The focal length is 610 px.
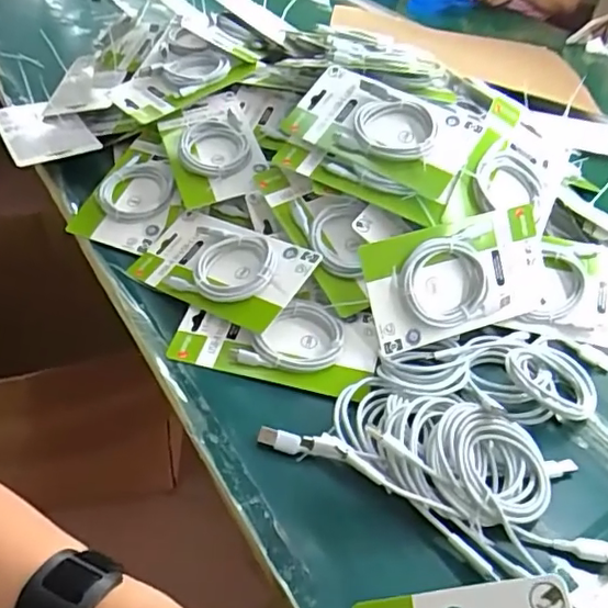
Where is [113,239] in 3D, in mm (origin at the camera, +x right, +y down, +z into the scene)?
(-201, -68, 647)

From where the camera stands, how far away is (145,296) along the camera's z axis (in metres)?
0.59

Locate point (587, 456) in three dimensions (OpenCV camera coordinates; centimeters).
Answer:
(22.9, 12.3, 49.5)

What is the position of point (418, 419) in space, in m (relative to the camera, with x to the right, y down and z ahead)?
(0.086, 0.087, 0.461)

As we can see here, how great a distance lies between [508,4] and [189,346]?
4.446ft

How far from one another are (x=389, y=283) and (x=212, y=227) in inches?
7.71

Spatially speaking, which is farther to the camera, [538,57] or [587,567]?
[538,57]

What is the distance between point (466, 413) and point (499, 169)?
263 millimetres

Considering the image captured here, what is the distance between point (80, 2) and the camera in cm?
139.2

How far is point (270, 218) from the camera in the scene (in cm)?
62.6

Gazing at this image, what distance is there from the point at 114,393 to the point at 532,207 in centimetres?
76.7

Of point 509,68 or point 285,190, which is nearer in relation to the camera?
point 285,190

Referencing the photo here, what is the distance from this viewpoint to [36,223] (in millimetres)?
1207

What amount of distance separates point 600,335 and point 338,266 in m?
0.26

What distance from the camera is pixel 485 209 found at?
567mm

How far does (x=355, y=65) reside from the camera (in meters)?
0.67

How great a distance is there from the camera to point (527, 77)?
1378mm

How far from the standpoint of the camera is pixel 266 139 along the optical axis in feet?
2.28

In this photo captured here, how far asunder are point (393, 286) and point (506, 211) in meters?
0.14

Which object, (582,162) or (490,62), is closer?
(582,162)

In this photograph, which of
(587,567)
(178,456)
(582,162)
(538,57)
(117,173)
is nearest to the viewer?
(587,567)

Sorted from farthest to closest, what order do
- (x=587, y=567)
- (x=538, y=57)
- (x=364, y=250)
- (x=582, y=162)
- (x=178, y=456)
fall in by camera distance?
(x=538, y=57) → (x=178, y=456) → (x=582, y=162) → (x=364, y=250) → (x=587, y=567)

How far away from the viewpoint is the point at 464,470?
436 millimetres
